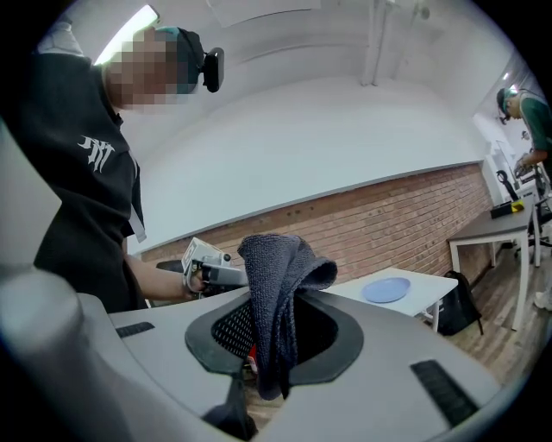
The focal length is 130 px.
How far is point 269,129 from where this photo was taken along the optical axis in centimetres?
112.3

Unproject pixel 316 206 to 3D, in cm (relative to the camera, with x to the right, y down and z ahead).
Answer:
(32.7, -11.5, 101.9)

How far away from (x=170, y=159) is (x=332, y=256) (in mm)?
2317

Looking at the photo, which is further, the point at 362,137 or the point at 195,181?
the point at 195,181

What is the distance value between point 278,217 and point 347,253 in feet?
1.99

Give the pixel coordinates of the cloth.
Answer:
[277, 293]

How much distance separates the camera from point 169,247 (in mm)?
1328

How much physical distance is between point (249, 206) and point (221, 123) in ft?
4.03

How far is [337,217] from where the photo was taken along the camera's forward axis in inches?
37.84

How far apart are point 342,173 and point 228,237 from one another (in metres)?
1.10

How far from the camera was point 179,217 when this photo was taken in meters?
1.18

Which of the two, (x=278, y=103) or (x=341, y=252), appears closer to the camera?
(x=341, y=252)

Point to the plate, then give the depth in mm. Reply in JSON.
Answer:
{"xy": [387, 290], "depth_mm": 489}

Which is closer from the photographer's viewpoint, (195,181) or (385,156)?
(385,156)

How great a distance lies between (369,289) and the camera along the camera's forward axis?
0.57 meters

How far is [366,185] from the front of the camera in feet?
2.92

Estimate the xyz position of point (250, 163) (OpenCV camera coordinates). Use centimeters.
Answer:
(-21.8, -50.5, 108.1)

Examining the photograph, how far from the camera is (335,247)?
91.8 centimetres

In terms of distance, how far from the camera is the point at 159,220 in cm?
127.1
